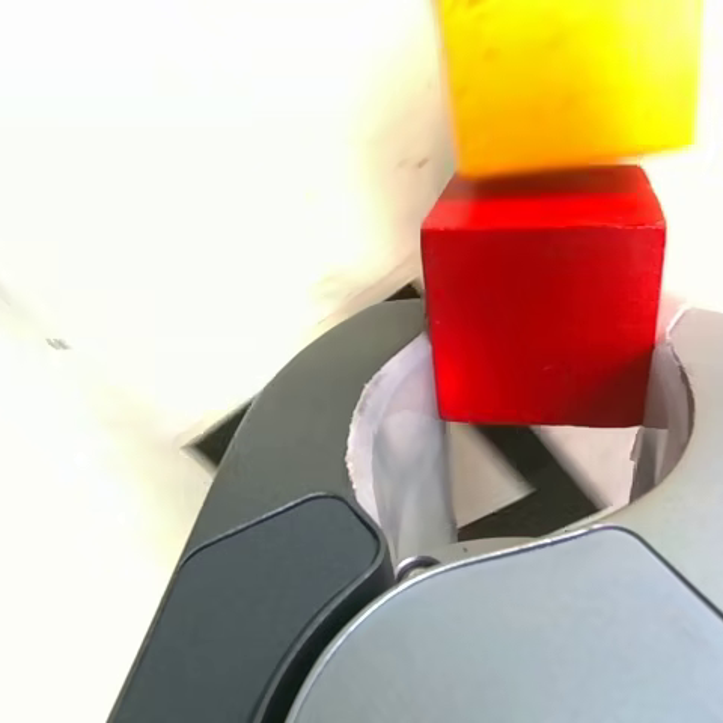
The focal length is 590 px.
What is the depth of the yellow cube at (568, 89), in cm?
9.2
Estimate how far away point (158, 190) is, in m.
0.157
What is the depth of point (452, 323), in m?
0.099
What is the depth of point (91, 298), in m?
0.178
